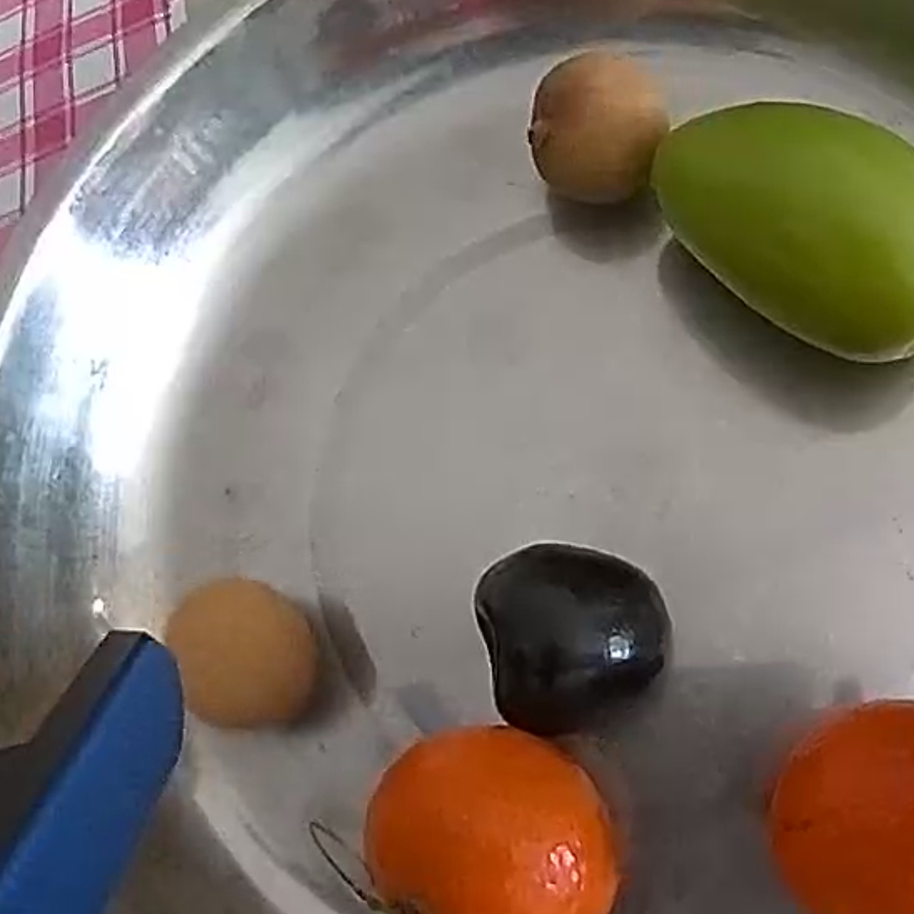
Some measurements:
- Suppose the arm on whichever side of the frame is closer handles the green mango. Is that the left-side arm?
(a) yes
(b) no
- b
- Leave the rightmost of the two items and take the other. Which one gets taken, the dark plum or the green mango?
(a) the green mango
(b) the dark plum
- b
- Cropping in from just one edge, from which edge, bottom or top, would the green mango survive longer than the dark plum?
(a) top
(b) bottom
- b
- If the photo were read like a map with north at the top, which of the dark plum or the green mango would be further north?
(a) the dark plum
(b) the green mango
- b
